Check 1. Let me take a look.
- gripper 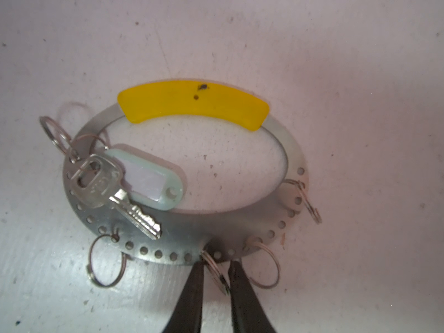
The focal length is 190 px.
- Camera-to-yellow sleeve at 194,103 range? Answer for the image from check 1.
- 4.0 inches
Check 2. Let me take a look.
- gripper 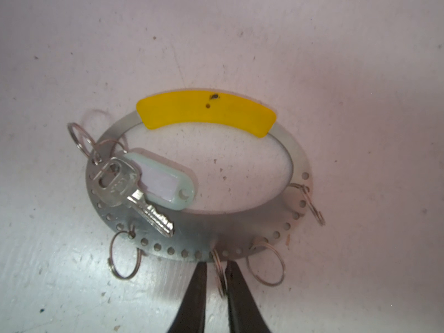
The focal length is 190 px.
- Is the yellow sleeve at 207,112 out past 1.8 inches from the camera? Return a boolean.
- True
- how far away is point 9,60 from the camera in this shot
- 4.1 inches
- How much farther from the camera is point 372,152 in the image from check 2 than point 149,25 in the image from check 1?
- 0.8 inches
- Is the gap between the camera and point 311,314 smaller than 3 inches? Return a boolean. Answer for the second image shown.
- False
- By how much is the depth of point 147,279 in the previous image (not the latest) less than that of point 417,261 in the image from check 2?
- 0.9 inches
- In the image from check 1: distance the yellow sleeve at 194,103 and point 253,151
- 1.7 inches
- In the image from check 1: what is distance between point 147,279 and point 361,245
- 5.0 inches
